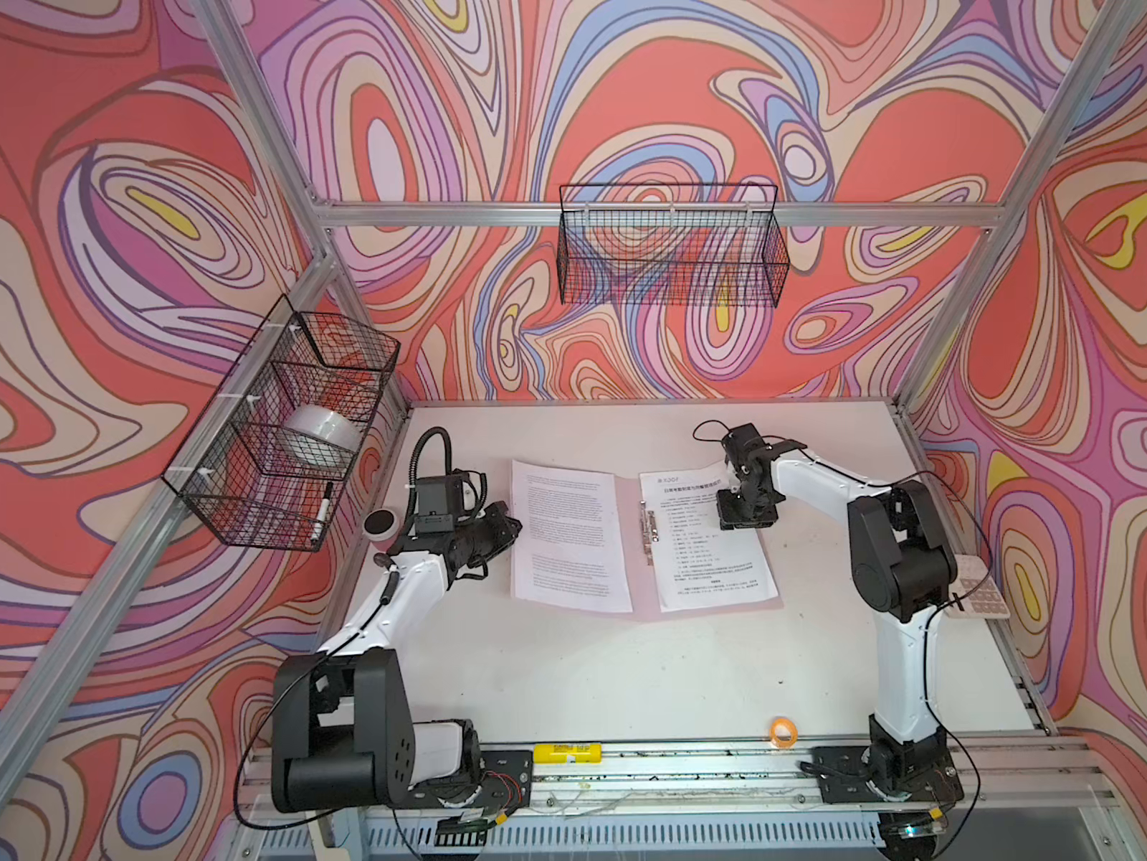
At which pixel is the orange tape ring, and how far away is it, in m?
(779, 723), 0.792 m
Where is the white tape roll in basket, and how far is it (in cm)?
(325, 436), 73.9 cm
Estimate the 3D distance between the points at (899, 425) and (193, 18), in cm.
141.5
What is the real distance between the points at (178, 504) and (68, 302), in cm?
22.9
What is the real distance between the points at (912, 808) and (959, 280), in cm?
92.7
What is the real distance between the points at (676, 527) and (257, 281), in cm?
80.2
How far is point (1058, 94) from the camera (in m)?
0.799
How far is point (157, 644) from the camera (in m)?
0.621
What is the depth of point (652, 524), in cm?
101.2
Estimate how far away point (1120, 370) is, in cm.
71.4
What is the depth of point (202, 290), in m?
0.693
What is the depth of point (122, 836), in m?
0.568
